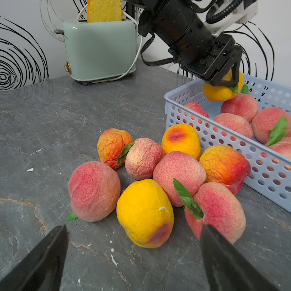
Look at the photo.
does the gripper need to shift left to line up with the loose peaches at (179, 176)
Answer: no
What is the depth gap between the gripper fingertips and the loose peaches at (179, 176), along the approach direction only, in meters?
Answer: 0.117 m
